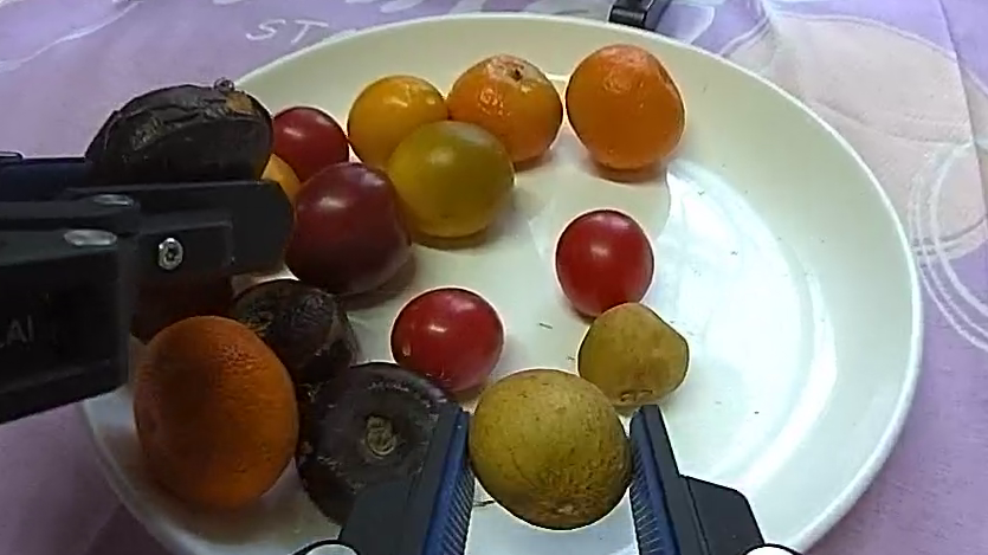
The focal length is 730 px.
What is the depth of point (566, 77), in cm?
29.4
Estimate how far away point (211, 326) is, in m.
0.150
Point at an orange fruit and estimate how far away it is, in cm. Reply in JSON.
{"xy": [215, 406], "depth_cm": 14.0}
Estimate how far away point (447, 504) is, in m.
0.091
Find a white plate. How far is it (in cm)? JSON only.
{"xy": [787, 266], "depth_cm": 22.9}
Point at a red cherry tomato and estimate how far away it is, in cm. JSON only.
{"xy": [604, 256], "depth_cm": 20.3}
